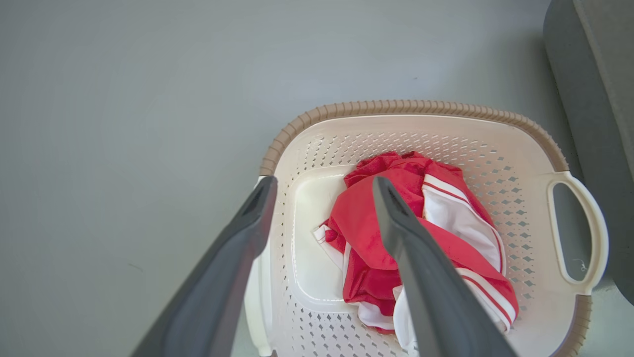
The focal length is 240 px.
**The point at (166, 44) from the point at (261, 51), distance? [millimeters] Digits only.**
122

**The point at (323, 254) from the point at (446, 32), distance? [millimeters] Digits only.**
407

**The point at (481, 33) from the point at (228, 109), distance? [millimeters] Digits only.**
446

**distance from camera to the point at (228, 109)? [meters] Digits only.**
0.31

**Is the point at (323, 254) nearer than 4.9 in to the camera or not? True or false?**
false

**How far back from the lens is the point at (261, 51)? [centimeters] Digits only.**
33

